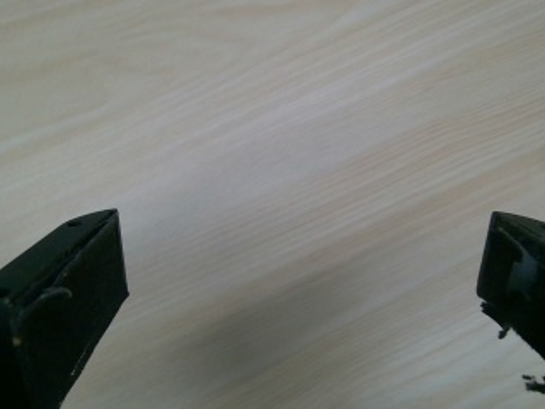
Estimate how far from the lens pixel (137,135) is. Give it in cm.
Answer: 15.6 centimetres
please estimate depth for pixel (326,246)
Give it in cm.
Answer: 14.5 centimetres
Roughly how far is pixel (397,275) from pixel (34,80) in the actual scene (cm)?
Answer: 17.7 centimetres
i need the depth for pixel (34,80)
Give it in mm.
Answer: 163 millimetres
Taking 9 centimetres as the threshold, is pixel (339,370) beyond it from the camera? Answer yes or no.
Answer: yes
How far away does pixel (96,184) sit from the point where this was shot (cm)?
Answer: 14.9 centimetres
